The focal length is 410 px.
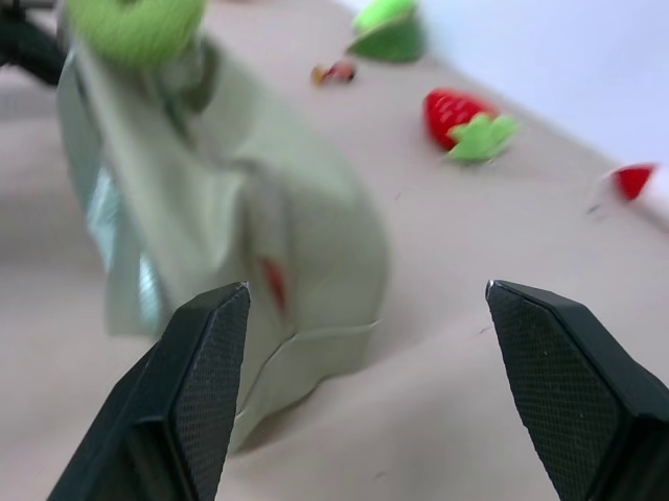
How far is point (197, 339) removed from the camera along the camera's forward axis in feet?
0.231

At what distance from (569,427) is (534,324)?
0.063 ft

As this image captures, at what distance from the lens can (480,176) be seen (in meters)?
0.437

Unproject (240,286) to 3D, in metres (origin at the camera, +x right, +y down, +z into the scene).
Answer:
(-0.021, 0.009, 0.101)

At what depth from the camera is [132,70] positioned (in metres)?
0.161

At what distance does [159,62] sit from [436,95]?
388 millimetres

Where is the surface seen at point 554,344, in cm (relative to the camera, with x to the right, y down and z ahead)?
(4.1, 1.7, 7.3)

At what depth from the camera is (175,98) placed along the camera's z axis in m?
0.170

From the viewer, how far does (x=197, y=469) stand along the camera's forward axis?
65mm

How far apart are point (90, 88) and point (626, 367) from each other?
0.595 ft

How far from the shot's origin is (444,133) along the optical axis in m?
0.441

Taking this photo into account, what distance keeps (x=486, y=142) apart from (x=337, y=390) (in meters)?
0.328

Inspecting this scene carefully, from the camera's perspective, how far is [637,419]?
0.057 metres

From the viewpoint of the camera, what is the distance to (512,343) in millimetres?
91

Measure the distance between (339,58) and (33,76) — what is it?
43.6 centimetres

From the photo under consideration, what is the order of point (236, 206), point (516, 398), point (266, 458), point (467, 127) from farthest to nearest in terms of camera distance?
point (467, 127)
point (266, 458)
point (236, 206)
point (516, 398)

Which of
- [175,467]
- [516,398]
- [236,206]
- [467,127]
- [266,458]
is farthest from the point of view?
[467,127]

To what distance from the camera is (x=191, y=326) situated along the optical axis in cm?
7.4

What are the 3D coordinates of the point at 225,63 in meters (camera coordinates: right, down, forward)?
(-0.044, -0.081, 0.176)

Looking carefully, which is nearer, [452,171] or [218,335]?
[218,335]

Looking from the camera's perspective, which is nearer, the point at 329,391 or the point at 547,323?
the point at 547,323

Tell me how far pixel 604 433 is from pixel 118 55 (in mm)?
184

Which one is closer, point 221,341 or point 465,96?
point 221,341
